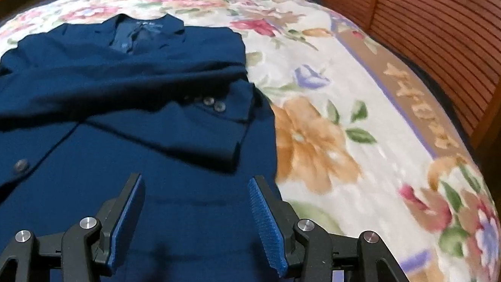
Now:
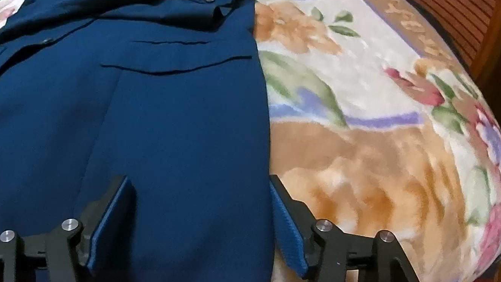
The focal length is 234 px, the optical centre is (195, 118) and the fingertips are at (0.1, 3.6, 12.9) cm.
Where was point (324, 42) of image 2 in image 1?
[344, 162]
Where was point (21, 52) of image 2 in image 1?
out of view
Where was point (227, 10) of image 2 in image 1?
[243, 129]
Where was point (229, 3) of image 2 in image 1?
[245, 119]
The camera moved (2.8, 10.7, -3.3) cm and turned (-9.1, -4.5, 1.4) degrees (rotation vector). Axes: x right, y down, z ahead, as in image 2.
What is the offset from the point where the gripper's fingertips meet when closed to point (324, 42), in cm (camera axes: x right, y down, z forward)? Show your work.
Match in image 1: (344, 162)
Lens distortion: too large to triangulate
Depth by eye ~ 24.9 cm
Right of the camera ~ 16.1 cm
Down from the camera ~ -9.5 cm
From the fingertips = (right, down, depth) - fingertips = (16.1, -9.5, 24.9) - (0.1, 3.6, 12.9) = (16.0, -13.1, 12.0) cm
Would the fingertips close on that exact spot? no
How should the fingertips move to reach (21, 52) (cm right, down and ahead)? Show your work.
Match in image 1: out of view, so can't triangulate
Depth by eye ~ 18.1 cm
Right of the camera ~ -17.5 cm
Down from the camera ~ -6.7 cm
From the fingertips = (right, down, depth) - fingertips = (-17.5, -6.7, 18.1) - (0.1, 3.6, 12.9) = (-17.6, -10.3, 5.2) cm
Would the fingertips close on that exact spot? no
